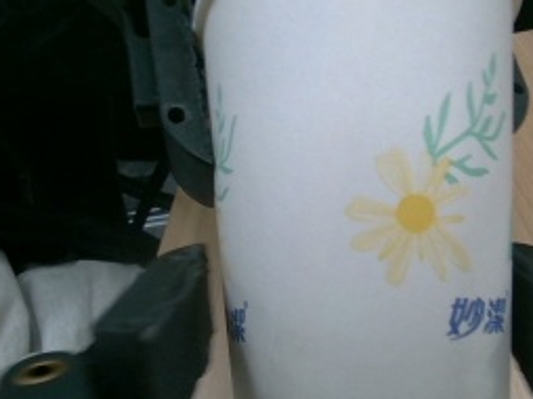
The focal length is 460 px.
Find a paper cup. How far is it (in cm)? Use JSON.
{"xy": [359, 87], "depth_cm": 6.9}
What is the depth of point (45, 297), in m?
0.298
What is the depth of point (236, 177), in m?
0.079
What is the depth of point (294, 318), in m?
0.076
